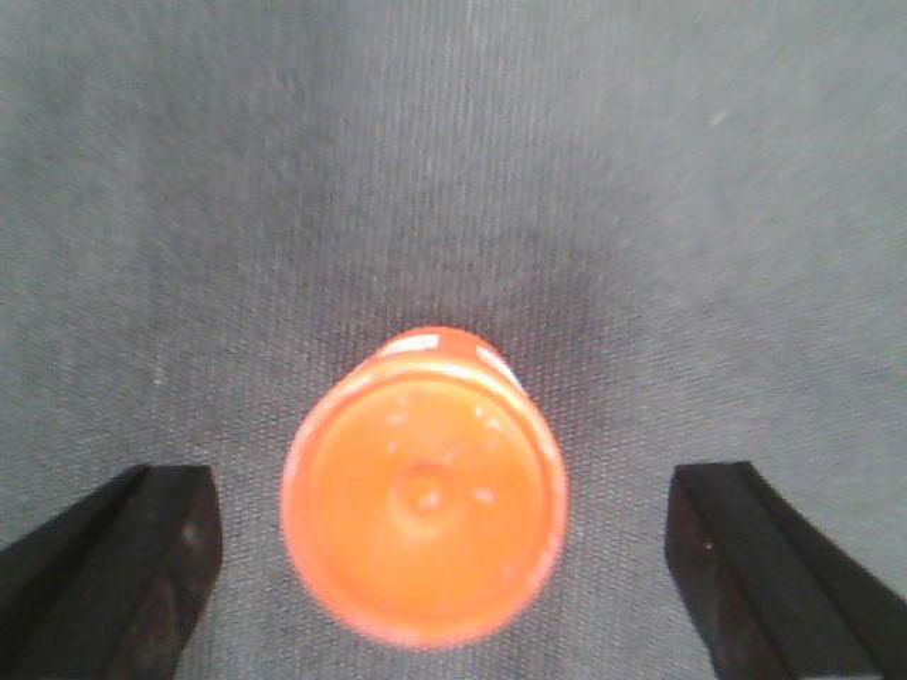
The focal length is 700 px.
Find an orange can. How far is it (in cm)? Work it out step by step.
Position in the image: (423, 489)
Opposite edges: (334, 385), (518, 612)
Size in pixels = sqrt((518 - 334)^2 + (612 - 385)^2) = 292 px
Physical size: about 4.8 cm
Distance = focal length * physical size / size in pixels = 700 * 4.8 / 292 = 11.5 cm
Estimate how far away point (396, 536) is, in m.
0.114
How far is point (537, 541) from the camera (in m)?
0.115
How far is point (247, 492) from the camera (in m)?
0.192
